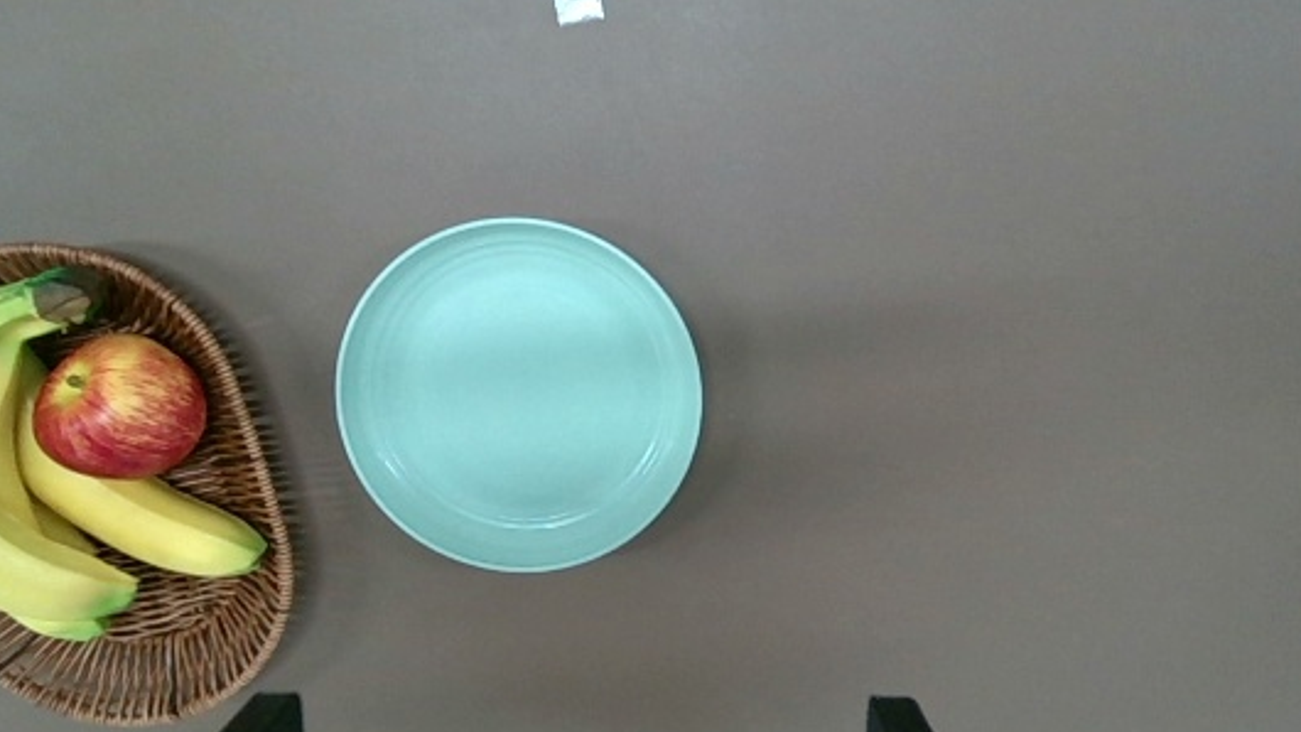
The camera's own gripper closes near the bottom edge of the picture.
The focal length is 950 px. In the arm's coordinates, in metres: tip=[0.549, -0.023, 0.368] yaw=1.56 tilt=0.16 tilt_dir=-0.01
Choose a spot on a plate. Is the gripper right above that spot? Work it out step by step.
Plate: pixel (521, 391)
Where the gripper would land: (628, 308)
Offset right in the picture ≈ -0.060 m
Offset up in the picture ≈ -0.048 m
Picture right, in the arm's axes = (cos(yaw), sin(yaw)) = (cos(1.56), sin(1.56)) = (0.011, 1.000)
Picture up, in the arm's axes = (-sin(yaw), cos(yaw)) = (-1.000, 0.011)
Move = offset right · picture right + offset up · picture up = -0.060 · (0.011, 1.000) + (-0.048) · (-1.000, 0.011) = (0.047, -0.061) m
Target = tip + move = (0.549, -0.023) + (0.047, -0.061) = (0.596, -0.084) m
Length of the move = √(0.047² + (-0.061)²) = 0.077 m
Lined up (within 0.02 m)? 0.077 ≥ 0.02, so no
